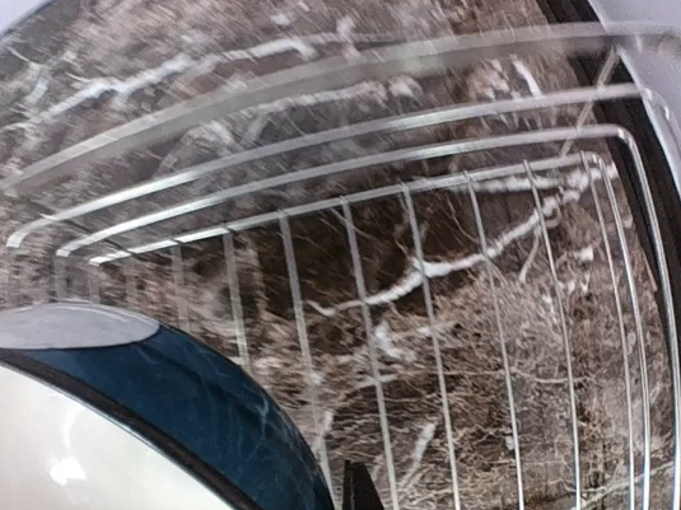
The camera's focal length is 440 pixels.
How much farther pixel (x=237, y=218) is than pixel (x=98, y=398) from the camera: 18.2 centimeters.
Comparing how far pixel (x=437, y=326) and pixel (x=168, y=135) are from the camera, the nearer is pixel (x=437, y=326).
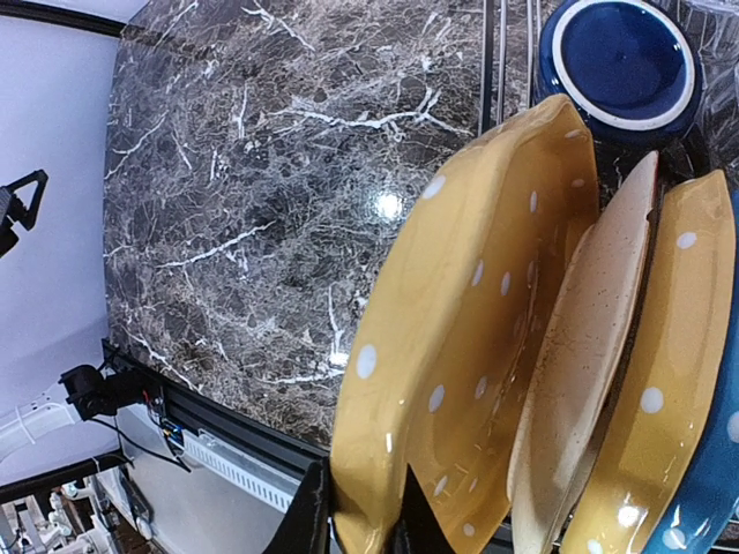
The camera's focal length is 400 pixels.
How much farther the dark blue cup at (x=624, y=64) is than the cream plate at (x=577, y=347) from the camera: 4.1 centimeters.
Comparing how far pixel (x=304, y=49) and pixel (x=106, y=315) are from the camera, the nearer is pixel (x=304, y=49).
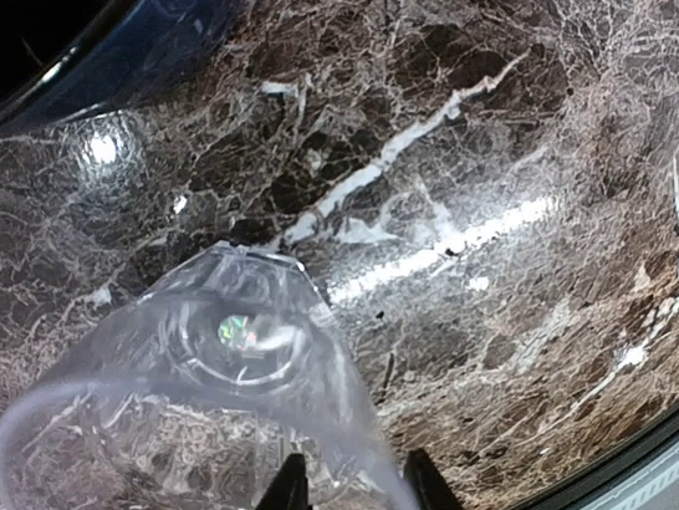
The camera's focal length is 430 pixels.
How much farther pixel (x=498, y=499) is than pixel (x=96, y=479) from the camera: 5.9 centimeters.
